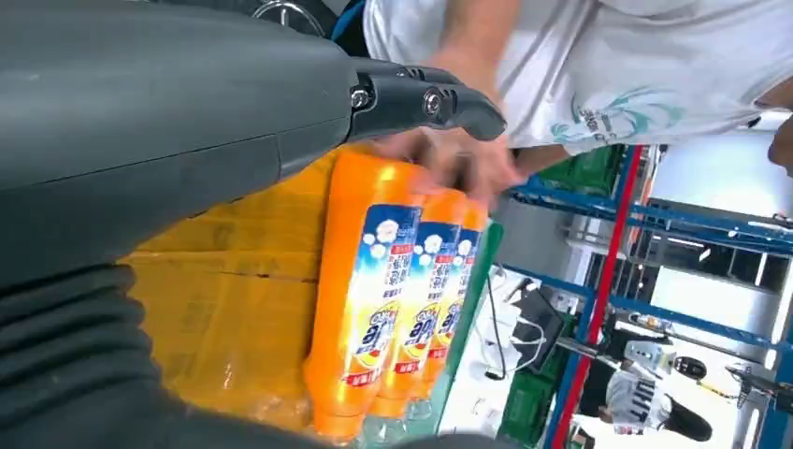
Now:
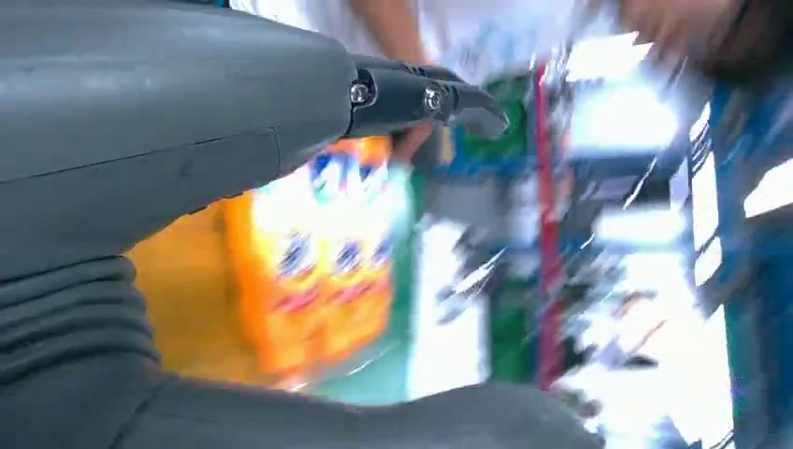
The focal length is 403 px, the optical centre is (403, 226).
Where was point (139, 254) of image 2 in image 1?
[233, 303]
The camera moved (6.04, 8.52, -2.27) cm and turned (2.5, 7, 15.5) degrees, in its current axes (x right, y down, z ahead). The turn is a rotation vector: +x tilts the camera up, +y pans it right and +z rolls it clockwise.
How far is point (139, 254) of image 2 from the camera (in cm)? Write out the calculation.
Match in image 1: (233, 303)
Lens distortion: small
With the camera's turn undone = (233, 303) rotated by (-2.5, -7, -15.5) degrees = (202, 379)
Shift in y = 379 - 254 = 125 px
Pixels from centre = 379 - 226 = 153 px
Depth = (focal length · move down - pixels from centre · move ahead) / shift = (403 · 8.52 - 153 · (-2.27)) / 125 = (3433.56 - (-347.31)) / 125 = 3780.87 / 125 = 30.2 cm
